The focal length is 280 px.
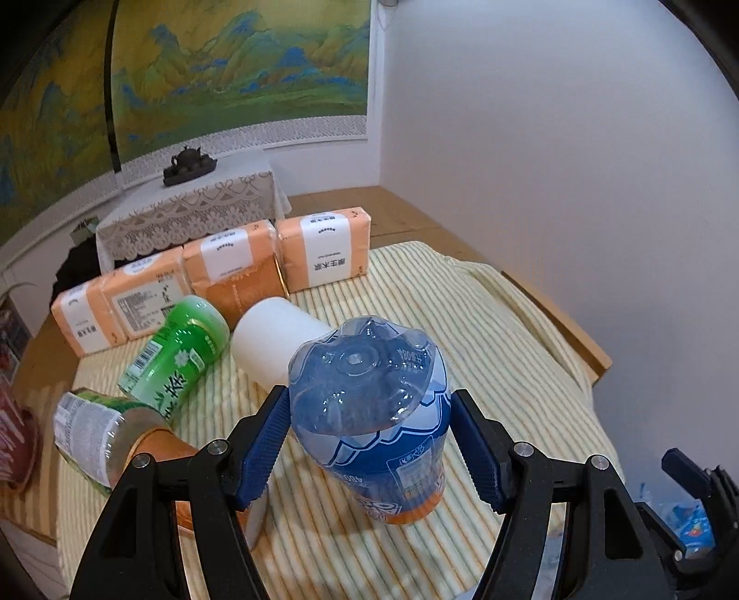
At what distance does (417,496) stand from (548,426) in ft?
0.527

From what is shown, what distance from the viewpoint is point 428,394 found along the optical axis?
9.2cm

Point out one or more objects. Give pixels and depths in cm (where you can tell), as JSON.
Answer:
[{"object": "toppled green tea bottle", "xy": [178, 353], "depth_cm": 20.1}, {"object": "inverted blue-and-orange soft-drink bottle", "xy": [374, 416], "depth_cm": 8.4}, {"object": "white cup", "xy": [273, 344], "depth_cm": 19.4}, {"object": "striped cloth", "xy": [462, 333], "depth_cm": 29.8}, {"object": "dark teapot", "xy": [187, 159], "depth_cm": 84.2}, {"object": "clear bottle", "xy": [93, 434]}]

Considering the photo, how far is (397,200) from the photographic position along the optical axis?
4.905 ft

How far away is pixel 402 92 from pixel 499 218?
909 millimetres

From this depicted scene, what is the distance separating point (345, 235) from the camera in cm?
32.1

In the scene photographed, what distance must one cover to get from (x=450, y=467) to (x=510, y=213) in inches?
36.04

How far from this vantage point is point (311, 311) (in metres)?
0.322

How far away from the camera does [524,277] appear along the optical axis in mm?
875

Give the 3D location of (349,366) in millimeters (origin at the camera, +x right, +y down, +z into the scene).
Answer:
(-8, 19, 100)

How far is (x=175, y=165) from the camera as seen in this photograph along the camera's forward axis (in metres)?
0.834

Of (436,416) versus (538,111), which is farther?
(538,111)

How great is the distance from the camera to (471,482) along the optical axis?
0.180 metres

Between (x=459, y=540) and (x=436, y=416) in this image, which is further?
(x=459, y=540)

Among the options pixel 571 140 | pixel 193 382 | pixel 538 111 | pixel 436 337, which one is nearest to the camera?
pixel 193 382

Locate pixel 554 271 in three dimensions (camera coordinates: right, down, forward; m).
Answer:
(0.575, -0.134, 0.745)

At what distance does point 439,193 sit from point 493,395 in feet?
3.836

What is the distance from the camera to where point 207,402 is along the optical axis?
0.223 metres
